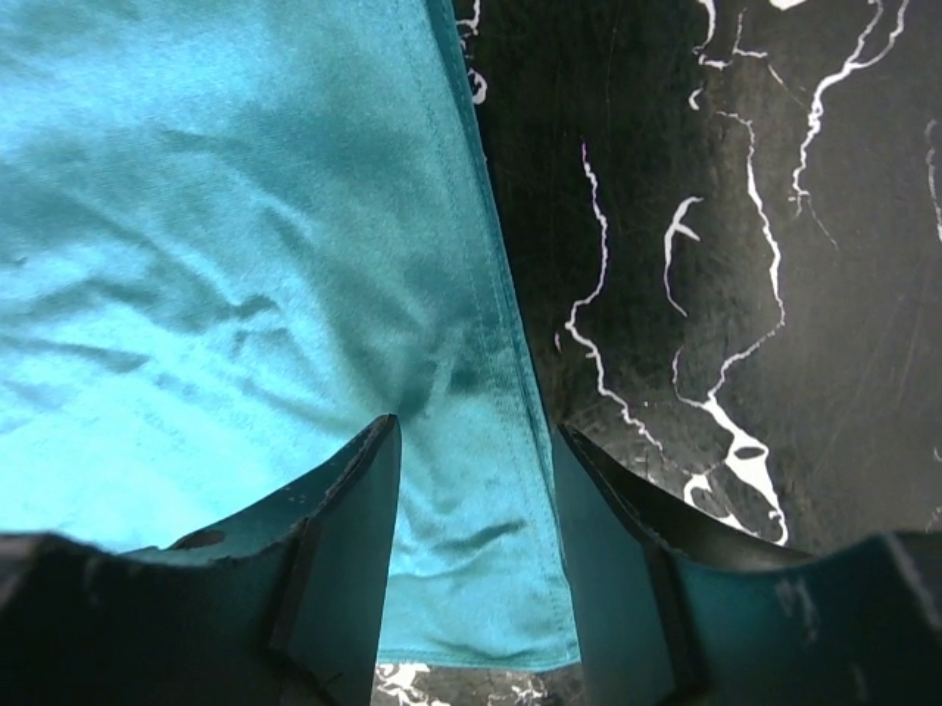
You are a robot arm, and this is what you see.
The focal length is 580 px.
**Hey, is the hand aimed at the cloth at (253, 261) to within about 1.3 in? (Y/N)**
N

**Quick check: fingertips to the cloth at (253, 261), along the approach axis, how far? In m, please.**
0.030 m

